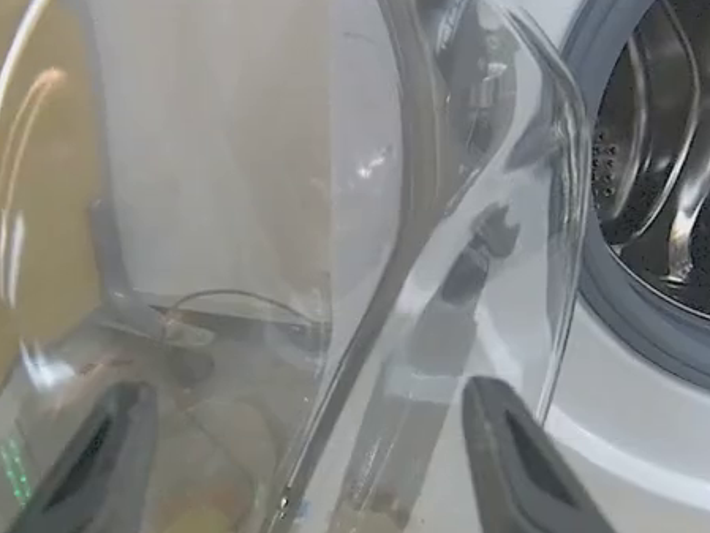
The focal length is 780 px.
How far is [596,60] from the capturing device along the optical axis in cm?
46.1

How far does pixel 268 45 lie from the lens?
19.9cm

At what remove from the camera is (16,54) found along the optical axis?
178mm

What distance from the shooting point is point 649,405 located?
0.538 metres

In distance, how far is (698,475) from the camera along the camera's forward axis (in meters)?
0.544

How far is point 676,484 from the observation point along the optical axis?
54.4 cm

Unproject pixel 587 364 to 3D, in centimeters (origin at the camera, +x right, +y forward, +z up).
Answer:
(16.0, 53.8, -6.9)

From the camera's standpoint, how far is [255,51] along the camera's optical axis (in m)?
0.198

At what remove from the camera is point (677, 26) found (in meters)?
0.790

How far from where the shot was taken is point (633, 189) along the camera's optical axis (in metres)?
0.861
